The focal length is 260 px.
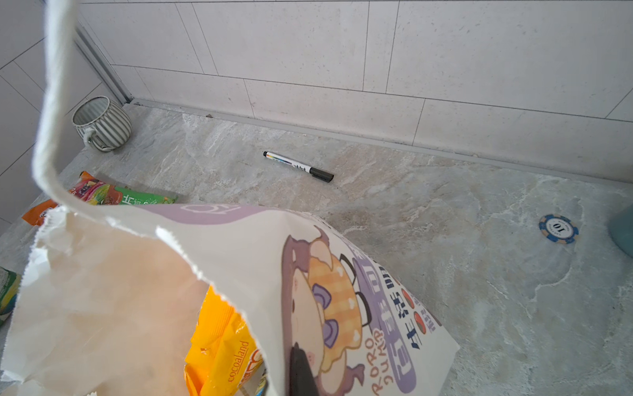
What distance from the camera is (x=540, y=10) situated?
0.330 meters

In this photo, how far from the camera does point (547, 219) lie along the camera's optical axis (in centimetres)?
39.4

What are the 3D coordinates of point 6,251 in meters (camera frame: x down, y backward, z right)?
(0.092, -0.434, -0.588)

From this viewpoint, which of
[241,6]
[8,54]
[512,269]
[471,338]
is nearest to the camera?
[471,338]

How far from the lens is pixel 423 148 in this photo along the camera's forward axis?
48.0 centimetres

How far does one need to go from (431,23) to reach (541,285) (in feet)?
1.089

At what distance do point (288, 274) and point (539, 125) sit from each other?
1.541 ft

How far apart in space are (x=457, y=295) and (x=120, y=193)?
577mm

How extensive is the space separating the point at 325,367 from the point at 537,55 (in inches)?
16.77

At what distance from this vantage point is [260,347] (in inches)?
2.86

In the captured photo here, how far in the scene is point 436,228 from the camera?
0.397 m

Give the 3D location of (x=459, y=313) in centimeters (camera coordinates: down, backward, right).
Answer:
(13.3, -33.5, 17.1)

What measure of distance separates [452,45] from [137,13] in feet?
1.795

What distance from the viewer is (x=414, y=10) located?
1.188ft

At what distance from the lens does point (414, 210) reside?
16.38 inches

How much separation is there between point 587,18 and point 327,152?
1.079 ft

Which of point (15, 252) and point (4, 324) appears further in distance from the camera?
point (15, 252)

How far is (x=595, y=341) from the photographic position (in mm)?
313

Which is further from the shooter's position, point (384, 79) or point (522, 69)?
point (384, 79)

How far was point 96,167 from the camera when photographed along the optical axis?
532mm

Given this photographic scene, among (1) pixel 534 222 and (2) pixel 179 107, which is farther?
(2) pixel 179 107

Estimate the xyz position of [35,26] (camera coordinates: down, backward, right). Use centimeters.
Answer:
(-33.3, -50.7, -58.0)

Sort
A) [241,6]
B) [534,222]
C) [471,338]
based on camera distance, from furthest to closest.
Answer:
[241,6] → [534,222] → [471,338]
